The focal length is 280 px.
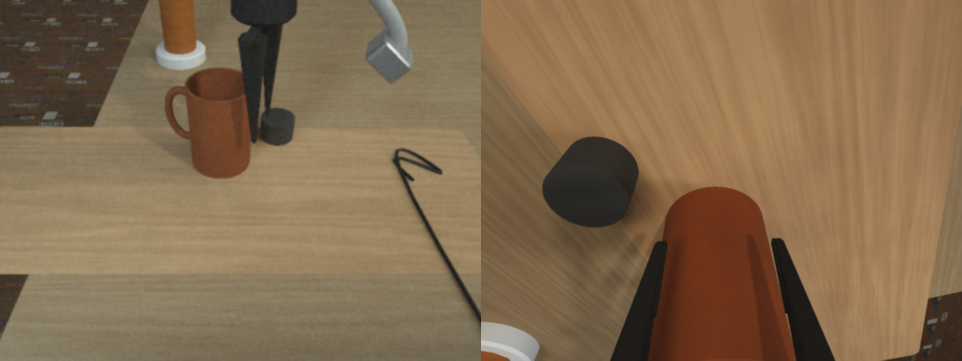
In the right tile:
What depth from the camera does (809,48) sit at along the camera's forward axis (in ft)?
0.493

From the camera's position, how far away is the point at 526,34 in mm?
141

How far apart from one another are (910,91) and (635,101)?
0.527ft

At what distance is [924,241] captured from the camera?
24.6 cm

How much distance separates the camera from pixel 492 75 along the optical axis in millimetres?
151

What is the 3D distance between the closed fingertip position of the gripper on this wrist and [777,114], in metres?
0.084

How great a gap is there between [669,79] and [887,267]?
10.05 inches

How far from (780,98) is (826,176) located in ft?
0.227

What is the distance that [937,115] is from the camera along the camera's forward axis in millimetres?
176

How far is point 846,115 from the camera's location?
0.570 ft

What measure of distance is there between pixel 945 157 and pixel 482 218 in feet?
1.097

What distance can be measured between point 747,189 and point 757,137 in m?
0.042

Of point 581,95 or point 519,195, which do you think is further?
point 519,195

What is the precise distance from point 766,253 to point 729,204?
3.9cm

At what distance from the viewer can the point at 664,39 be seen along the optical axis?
14.5cm

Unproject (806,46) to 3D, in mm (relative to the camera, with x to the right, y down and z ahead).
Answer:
(45, -71, 150)

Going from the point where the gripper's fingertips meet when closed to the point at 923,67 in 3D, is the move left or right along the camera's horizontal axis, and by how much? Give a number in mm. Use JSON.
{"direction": "right", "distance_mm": 114}

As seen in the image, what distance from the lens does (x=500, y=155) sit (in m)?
0.179

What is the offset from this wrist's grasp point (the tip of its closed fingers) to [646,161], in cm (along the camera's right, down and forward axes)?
(-4.9, -4.3, 4.5)

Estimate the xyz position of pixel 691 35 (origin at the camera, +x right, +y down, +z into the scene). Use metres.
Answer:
(-0.015, -0.074, 0.144)

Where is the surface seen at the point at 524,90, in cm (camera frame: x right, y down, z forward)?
(-10.8, -5.0, 15.6)

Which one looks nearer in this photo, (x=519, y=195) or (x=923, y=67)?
(x=923, y=67)

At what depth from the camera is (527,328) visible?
0.984 feet
